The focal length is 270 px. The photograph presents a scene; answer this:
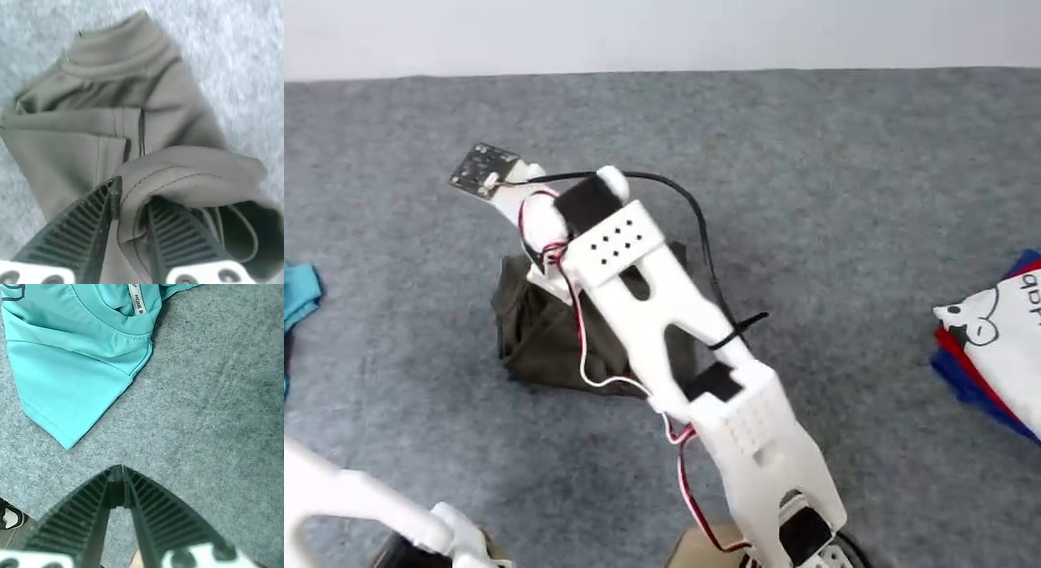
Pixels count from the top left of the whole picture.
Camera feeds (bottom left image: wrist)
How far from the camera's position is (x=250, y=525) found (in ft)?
0.827

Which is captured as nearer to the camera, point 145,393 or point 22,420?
point 145,393

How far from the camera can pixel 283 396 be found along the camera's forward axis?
0.809 feet

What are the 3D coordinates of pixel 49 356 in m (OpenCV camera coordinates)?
(-0.095, -0.071, 0.273)

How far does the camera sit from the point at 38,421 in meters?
0.287

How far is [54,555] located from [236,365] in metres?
0.230

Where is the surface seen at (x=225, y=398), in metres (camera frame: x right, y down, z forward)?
(0.080, -0.026, 0.256)

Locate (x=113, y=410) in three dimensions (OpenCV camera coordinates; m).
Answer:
(-0.029, -0.016, 0.277)

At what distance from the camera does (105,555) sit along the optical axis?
0.932 feet

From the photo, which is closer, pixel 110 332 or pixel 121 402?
pixel 110 332

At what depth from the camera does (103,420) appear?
28.0 cm

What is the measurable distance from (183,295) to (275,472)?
19.0 cm

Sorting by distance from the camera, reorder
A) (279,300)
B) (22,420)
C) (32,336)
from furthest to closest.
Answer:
(22,420)
(32,336)
(279,300)

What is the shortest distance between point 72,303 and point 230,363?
0.154m

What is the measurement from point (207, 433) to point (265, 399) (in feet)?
0.199

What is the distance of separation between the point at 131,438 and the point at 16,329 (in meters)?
0.158

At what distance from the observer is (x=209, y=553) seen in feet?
0.249

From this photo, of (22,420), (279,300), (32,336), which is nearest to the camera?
(279,300)

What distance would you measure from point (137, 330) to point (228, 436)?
0.132m

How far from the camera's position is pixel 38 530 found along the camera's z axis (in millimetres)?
88

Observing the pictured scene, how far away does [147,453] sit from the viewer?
0.272 metres

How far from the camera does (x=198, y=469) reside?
262mm

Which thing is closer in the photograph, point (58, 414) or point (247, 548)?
point (247, 548)
